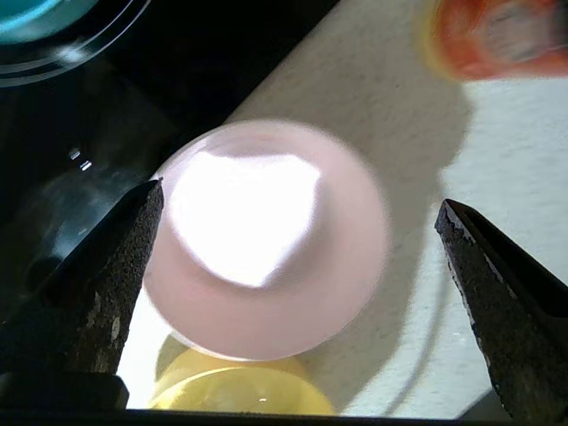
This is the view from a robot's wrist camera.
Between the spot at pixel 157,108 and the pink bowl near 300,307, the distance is 13.2 centimeters.
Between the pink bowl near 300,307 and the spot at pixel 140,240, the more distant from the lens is the pink bowl near 300,307.
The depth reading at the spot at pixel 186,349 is 23.7 centimeters.
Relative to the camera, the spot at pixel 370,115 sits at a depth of 21.6 centimeters.
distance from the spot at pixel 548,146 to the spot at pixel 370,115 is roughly 12.4 centimeters
